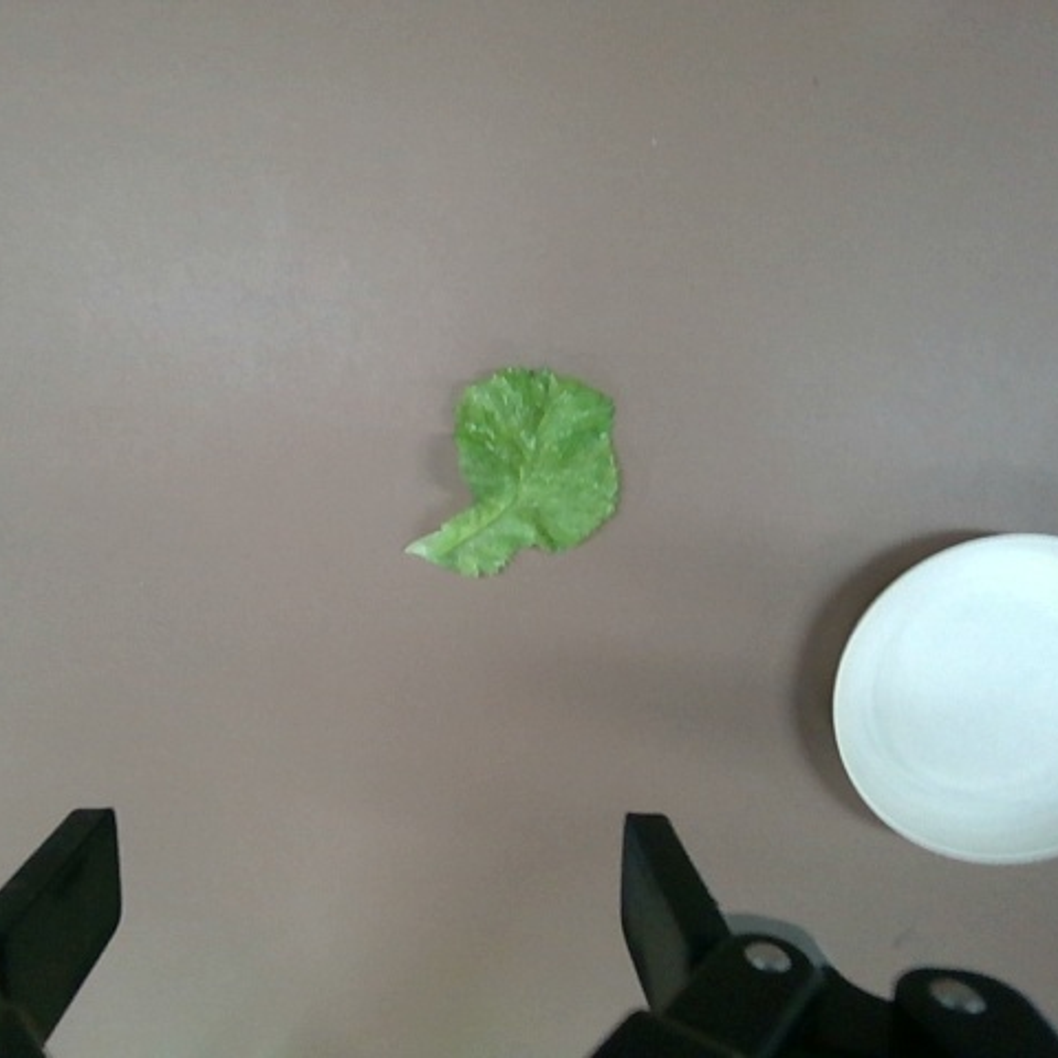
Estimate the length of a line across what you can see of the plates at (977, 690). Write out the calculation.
True size ≈ 22.1 cm
Edges: (977, 541), (977, 860)
Size in the image = 860 - 541 = 319 px
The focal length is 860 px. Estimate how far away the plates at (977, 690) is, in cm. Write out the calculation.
Distance from the camera = focal length × true size / size in the image = 860 × 22.1 / 319 = 59.6 cm
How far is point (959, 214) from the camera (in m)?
0.549
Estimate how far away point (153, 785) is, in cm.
66.0
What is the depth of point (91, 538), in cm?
63.5
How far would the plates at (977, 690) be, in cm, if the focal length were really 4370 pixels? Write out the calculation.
Distance from the camera = focal length × true size / size in the image = 4370 × 22.1 / 319 = 302.7 cm
